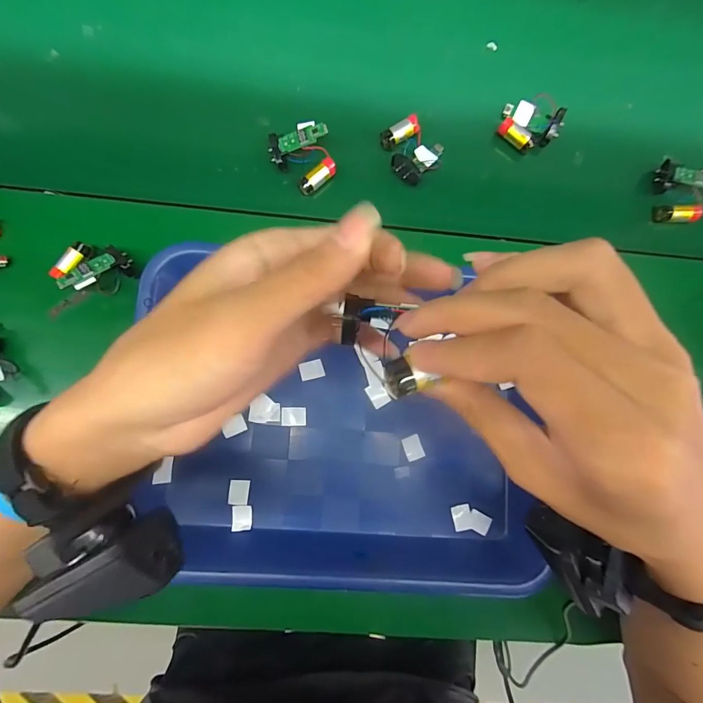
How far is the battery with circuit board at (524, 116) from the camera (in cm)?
37.5
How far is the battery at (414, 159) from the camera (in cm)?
36.2
